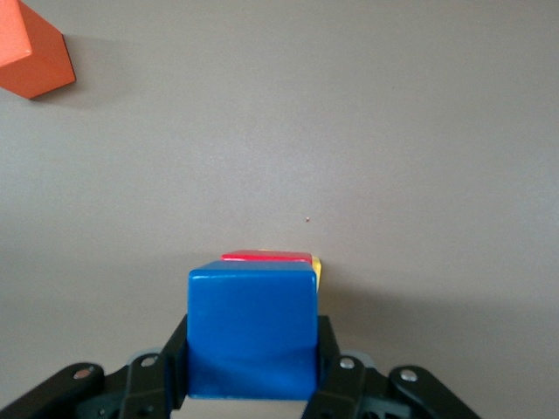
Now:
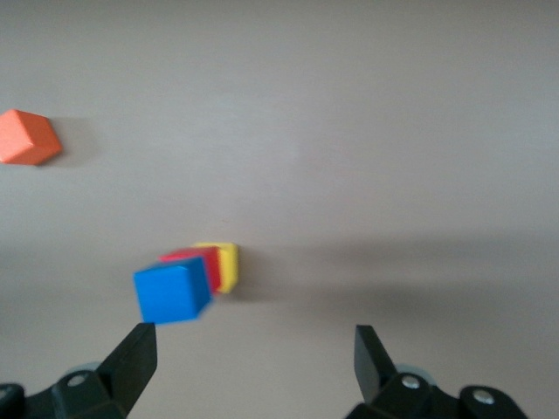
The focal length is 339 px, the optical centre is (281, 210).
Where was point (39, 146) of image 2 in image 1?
[41, 60]
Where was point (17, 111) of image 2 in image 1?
[19, 2]
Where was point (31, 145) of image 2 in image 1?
[27, 54]
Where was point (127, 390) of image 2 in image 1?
on the gripper
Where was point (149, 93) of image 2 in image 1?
[221, 18]
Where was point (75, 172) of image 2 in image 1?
[87, 116]
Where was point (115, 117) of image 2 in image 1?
[164, 45]
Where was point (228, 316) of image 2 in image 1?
hidden
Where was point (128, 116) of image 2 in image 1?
[183, 46]
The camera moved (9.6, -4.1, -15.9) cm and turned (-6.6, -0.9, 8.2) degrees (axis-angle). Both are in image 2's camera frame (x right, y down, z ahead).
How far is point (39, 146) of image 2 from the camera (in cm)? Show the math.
Match in image 1: (41, 60)
Lens distortion: small
With the camera's turn undone = (41, 60) rotated by (6.6, 0.9, -8.2) degrees = (14, 51)
Parallax in y = 51 - 146 = -95 px
Pixels from centre = 51 - 210 = -159 px
Depth = (focal length · move down - pixels from centre · move ahead) / parallax = (339 · (-4.1) - (-159) · (-15.9)) / (-95) = (-1389.9 - 2528.1) / (-95) = -3918 / (-95) = 41.2 cm
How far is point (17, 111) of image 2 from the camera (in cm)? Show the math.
Match in image 1: (19, 2)
Lens distortion: small
With the camera's turn undone = (19, 2) rotated by (6.6, 0.9, -8.2) degrees = (-23, -9)
Parallax in y = -9 - 111 = -120 px
Pixels from centre = -9 - 210 = -219 px
Depth = (focal length · move down - pixels from centre · move ahead) / parallax = (339 · (-4.1) - (-219) · (-15.9)) / (-120) = (-1389.9 - 3482.1) / (-120) = -4872 / (-120) = 40.6 cm
